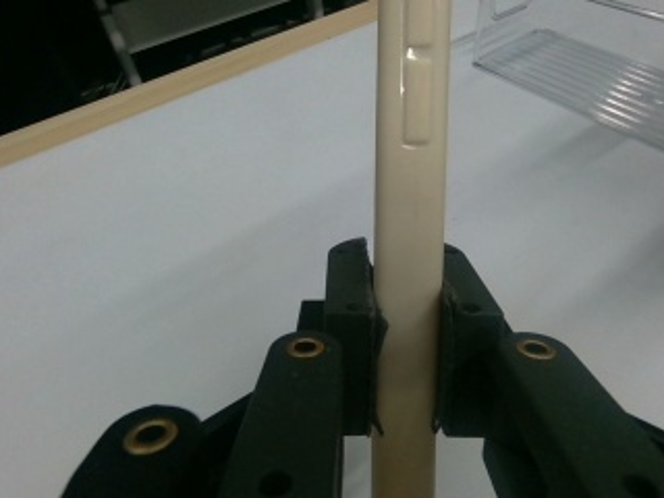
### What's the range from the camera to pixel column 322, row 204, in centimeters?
27.2cm.

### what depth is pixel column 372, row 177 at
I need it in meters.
The camera is 0.284m from pixel column 372, row 177.

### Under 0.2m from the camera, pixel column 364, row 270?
Yes.

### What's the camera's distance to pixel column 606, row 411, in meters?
Approximately 0.057m.

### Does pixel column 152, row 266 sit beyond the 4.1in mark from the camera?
Yes.

